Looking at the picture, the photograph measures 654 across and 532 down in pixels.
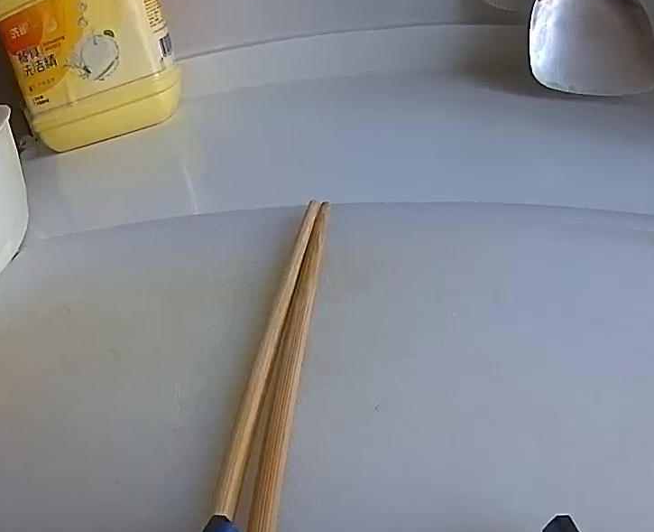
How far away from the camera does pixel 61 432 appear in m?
0.168

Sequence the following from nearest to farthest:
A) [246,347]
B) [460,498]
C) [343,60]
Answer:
[460,498], [246,347], [343,60]

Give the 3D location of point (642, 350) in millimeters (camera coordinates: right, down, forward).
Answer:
(99, 23, 153)

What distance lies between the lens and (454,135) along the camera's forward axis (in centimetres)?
31.9

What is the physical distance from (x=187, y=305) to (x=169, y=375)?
3.6cm

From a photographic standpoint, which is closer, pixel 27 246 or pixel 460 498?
pixel 460 498

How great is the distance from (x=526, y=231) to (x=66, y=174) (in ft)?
1.131

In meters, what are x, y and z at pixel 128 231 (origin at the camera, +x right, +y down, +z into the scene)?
(-0.100, -0.021, 0.271)

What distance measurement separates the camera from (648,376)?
14.4 cm

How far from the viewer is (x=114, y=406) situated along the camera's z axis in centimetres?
17.3

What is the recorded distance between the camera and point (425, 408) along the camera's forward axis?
0.149m

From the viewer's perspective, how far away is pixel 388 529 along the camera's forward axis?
0.397ft

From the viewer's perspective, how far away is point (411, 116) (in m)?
0.353

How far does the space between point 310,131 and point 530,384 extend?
24.9 cm

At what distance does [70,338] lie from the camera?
209 mm

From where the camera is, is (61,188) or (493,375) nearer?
(493,375)

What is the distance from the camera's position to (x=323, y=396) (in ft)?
0.522

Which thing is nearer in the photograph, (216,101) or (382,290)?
(382,290)

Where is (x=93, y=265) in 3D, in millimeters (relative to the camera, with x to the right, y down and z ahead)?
(-112, -5, 252)

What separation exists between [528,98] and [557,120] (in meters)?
0.044

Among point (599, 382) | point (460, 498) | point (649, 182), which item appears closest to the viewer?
point (460, 498)

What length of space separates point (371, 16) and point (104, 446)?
1.314 feet

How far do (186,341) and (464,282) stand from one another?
0.327 ft
